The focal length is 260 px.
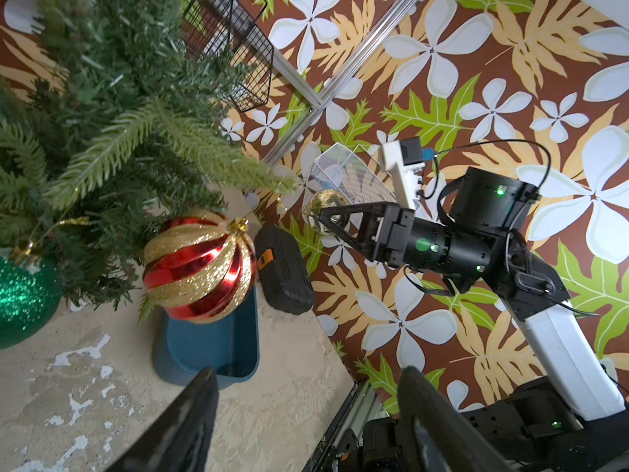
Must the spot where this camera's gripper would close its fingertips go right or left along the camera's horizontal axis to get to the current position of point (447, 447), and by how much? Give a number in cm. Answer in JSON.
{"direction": "right", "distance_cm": 3.5}

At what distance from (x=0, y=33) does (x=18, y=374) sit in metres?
0.434

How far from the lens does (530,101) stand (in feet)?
2.053

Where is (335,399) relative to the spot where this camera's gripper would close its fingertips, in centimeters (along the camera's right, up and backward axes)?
(5.2, -32.4, -55.3)

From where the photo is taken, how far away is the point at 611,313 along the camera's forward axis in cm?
56.5

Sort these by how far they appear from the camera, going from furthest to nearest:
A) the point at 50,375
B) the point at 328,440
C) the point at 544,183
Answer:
the point at 544,183 → the point at 328,440 → the point at 50,375

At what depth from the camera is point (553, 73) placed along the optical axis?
60.7 cm

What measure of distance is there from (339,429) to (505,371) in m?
0.422

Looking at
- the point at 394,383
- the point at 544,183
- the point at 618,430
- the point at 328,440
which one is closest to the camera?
the point at 618,430

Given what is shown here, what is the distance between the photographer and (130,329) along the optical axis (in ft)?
1.296

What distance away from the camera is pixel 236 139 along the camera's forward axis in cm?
78.7

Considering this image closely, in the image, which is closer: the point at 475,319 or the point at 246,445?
the point at 246,445

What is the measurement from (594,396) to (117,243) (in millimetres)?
532

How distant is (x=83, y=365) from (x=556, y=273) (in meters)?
0.572

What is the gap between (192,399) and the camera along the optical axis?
7.6 centimetres

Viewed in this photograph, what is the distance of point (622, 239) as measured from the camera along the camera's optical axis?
21.92 inches

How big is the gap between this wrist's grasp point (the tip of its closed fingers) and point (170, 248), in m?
0.121

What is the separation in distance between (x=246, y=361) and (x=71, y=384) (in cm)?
23.7

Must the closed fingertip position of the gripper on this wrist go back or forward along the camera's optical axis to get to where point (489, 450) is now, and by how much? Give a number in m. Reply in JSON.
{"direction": "back", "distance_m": 0.034}

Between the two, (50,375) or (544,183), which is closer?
(50,375)

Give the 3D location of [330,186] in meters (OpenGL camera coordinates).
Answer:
(0.043, 0.128, -0.730)

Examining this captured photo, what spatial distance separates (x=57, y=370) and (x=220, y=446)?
0.235 m

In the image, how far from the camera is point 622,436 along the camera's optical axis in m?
0.325

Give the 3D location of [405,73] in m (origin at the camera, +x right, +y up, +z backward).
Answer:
(0.260, 0.438, -0.758)

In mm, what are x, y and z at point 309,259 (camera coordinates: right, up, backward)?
(-16, -73, -896)

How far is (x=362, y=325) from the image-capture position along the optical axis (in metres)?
0.812

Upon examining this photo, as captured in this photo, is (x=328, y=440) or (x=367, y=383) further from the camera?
(x=367, y=383)
